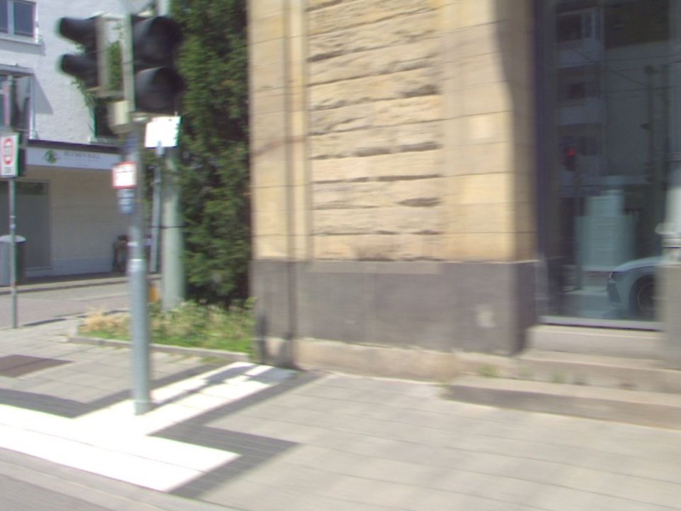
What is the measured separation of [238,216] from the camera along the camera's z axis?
28.4 feet

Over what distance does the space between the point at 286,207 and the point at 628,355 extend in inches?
138

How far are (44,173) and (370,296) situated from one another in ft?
57.9

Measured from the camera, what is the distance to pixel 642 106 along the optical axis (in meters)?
9.04

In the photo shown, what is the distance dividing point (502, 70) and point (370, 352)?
2.68 m

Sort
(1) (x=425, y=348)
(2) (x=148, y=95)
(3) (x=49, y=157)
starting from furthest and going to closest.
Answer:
(3) (x=49, y=157) → (1) (x=425, y=348) → (2) (x=148, y=95)

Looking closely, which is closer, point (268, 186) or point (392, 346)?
point (392, 346)

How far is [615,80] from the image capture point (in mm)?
9037

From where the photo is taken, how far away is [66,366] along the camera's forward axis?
25.5 ft

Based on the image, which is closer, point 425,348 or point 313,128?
point 425,348

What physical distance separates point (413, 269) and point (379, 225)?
56cm

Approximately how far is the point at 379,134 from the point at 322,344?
201cm

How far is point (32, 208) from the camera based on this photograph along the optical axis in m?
21.2

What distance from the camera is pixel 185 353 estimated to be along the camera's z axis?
7891 millimetres

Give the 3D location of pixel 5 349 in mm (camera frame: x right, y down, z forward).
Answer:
(-4046, 1095, 9119)

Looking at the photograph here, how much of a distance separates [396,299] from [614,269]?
1.99 m

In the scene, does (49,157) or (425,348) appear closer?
(425,348)

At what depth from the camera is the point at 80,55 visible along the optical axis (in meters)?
5.53

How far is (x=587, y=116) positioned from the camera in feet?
31.9

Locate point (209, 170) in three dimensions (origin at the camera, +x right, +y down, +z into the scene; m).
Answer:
(-1.65, -1.05, 9.19)

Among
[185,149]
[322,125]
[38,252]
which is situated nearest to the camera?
[322,125]

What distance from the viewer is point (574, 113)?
993 cm

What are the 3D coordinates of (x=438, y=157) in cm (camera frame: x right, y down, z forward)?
(86, -82, 597)
